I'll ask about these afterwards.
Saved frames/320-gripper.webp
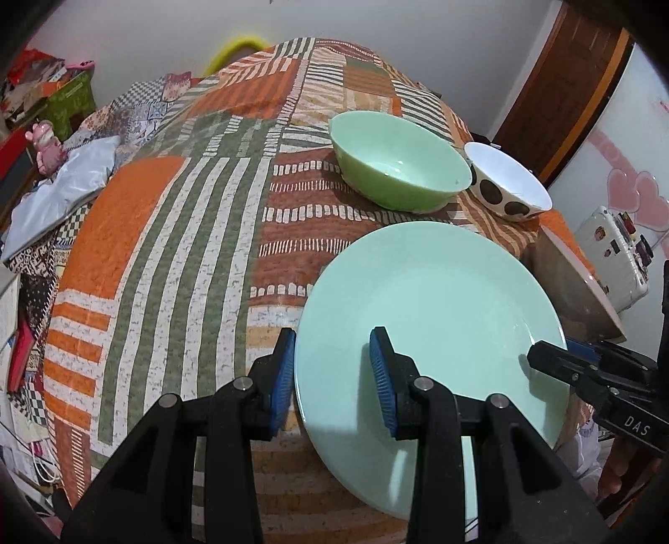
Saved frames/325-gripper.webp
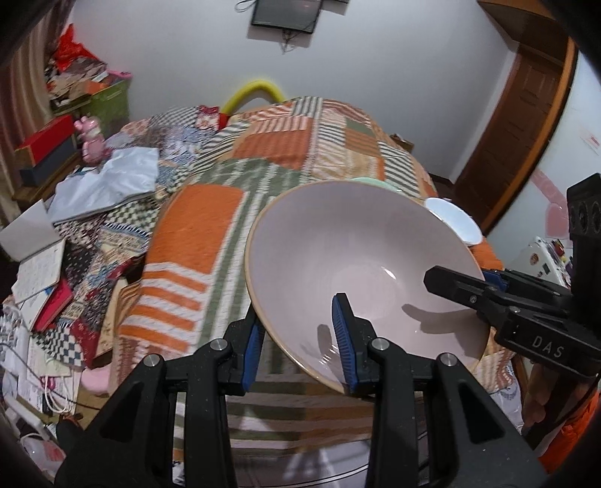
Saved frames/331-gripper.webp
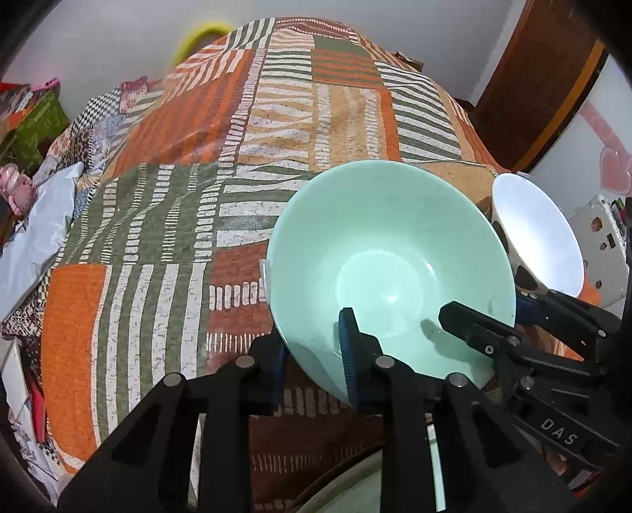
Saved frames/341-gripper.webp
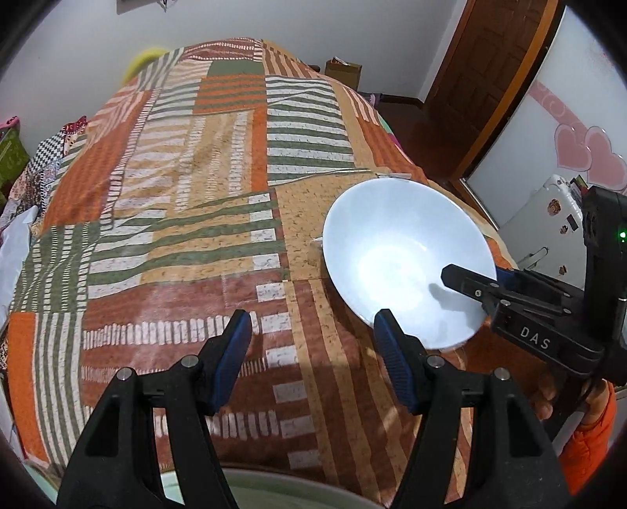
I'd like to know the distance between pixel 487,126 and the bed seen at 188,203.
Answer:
roughly 128.4 cm
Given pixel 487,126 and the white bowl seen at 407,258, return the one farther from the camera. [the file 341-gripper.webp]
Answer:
Pixel 487,126 is further.
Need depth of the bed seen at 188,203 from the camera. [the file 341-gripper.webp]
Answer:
Maybe 23.7 cm.
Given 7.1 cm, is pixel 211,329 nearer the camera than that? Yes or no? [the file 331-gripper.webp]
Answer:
no
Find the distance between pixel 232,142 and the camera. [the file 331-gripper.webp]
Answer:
Somewhere near 22.7 cm.
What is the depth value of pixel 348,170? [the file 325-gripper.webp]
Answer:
About 52.2 cm from the camera.
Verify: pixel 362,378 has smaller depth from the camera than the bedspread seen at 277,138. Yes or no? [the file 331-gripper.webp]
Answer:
yes
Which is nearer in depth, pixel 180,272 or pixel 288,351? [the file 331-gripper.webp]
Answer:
That's pixel 288,351.
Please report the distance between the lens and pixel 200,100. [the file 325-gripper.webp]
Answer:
Somewhere near 127.0 cm.
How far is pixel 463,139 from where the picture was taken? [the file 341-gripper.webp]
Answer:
About 150.8 cm from the camera.
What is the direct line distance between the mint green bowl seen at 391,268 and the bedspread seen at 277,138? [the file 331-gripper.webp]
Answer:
Close to 18.2 cm.
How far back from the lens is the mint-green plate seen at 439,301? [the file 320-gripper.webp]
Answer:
It's 14.9 cm away.
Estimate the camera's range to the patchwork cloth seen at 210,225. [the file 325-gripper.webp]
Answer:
About 30.2 cm from the camera.
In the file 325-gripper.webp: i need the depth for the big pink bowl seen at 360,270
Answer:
Close to 16.3 cm.
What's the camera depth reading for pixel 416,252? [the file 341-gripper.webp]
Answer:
It's 20.7 cm away.
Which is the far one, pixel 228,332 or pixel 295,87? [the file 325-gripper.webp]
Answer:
Pixel 295,87, it's more distant.
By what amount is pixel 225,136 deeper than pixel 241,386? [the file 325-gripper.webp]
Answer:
Roughly 55.3 cm farther from the camera.
